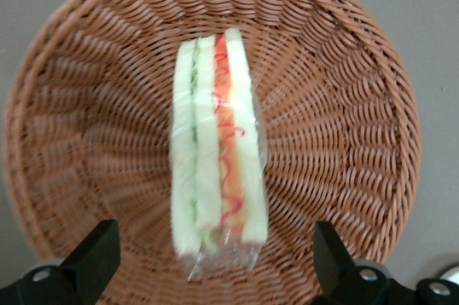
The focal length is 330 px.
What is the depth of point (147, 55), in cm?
26.0
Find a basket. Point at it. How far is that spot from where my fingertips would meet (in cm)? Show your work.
Where the fingertips would meet: pixel (219, 226), depth ~ 16.3 cm
Basket: pixel (86, 119), depth ~ 26.6 cm
Ahead = object depth - fingertip depth = 26.6 - 16.3 = 10.3 cm
Right of the fingertips ~ -11.5 cm
Down from the fingertips ~ -5.3 cm
Total distance = sqrt(ahead**2 + right**2 + down**2) = sqrt(10.3**2 + (-11.5)**2 + (-5.3)**2) = 16.3 cm
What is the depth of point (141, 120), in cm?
26.7
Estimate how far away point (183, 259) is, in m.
0.173
